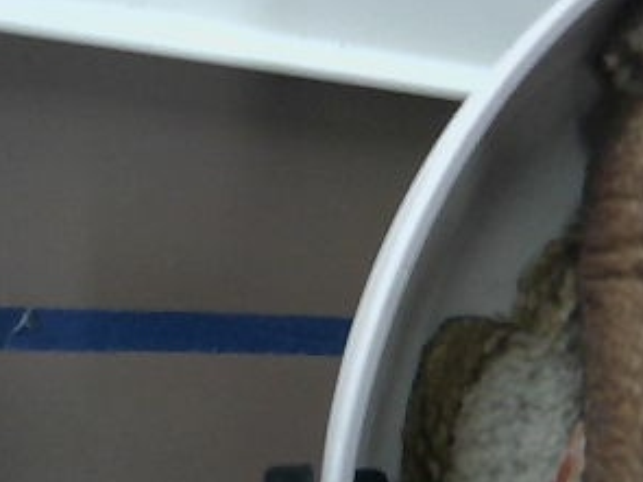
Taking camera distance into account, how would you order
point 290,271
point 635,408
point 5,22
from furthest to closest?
point 290,271 → point 5,22 → point 635,408

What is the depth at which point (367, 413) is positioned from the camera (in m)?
0.170

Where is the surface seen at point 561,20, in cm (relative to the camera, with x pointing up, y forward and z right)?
(3.7, 17.1, 4.0)

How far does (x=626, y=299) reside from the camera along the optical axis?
169 millimetres

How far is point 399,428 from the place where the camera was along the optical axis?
0.584 ft

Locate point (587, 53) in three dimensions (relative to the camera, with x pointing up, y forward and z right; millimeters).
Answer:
(32, 176, 46)

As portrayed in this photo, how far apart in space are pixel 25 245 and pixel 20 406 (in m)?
0.038

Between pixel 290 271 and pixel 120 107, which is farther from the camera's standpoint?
pixel 290 271

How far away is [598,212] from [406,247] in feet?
0.114

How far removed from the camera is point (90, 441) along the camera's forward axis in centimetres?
24.3

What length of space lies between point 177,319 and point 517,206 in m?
0.097

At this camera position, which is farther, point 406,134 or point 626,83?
point 406,134

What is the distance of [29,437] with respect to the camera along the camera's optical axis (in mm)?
237

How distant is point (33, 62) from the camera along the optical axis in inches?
8.78

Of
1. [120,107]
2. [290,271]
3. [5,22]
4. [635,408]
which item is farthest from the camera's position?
[290,271]

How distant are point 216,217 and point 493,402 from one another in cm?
9.4

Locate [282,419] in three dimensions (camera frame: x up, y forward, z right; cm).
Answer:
(-4.5, 25.9, -1.0)

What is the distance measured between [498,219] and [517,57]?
2.9 cm

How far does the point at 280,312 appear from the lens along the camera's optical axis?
25.4cm

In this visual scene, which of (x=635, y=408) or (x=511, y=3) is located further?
(x=511, y=3)

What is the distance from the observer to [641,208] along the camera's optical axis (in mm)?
169

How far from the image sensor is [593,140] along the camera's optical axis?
0.181 meters

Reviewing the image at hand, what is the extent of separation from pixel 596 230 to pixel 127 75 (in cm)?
11.3
